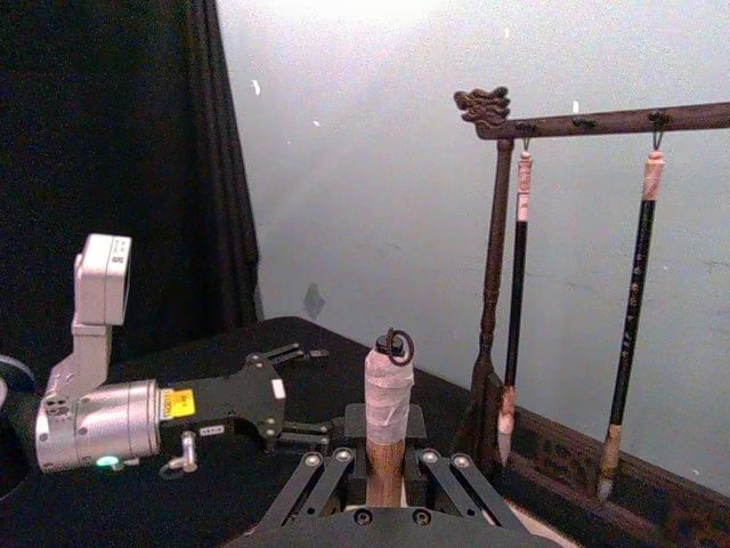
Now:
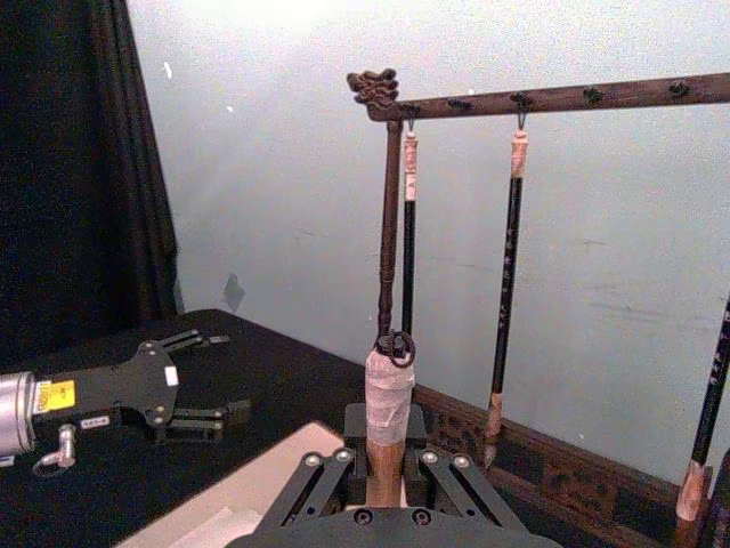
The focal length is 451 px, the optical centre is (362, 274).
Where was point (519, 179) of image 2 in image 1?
[652, 202]
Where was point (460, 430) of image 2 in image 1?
[568, 460]
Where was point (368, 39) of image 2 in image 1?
[463, 53]
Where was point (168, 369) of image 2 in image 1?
[275, 382]
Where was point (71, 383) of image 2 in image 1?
[190, 391]
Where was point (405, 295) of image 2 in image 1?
[513, 316]
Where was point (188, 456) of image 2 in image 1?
[282, 463]
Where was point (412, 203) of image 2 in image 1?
[524, 224]
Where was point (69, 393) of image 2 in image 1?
[189, 401]
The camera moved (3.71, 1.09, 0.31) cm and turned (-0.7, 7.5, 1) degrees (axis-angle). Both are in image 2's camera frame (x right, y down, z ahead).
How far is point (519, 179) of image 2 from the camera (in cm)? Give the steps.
Same point in image 1: (652, 202)
Lens distortion: small
Corrected for the turn = (652, 202) rotated by (0.7, -7.5, -1) degrees = (574, 197)
Parallax in x = 574 - 519 = 55 px
Pixels from centre = 574 - 362 = 212 px
Depth = (focal length * move right - pixels from centre * move ahead) / parallax = (451 * 3.71 - 212 * 0.31) / 55 = (1673.21 - 65.72) / 55 = 1607.49 / 55 = 29.2 cm
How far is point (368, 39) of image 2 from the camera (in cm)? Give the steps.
Same point in image 1: (463, 53)
Lens distortion: small
Corrected for the turn = (463, 53) rotated by (0.7, -7.5, -1) degrees = (399, 49)
Parallax in x = 399 - 368 = 31 px
Pixels from centre = 399 - 362 = 37 px
Depth = (focal length * move right - pixels from centre * move ahead) / parallax = (451 * 3.71 - 37 * 0.31) / 31 = (1673.21 - 11.47) / 31 = 1661.74 / 31 = 53.6 cm
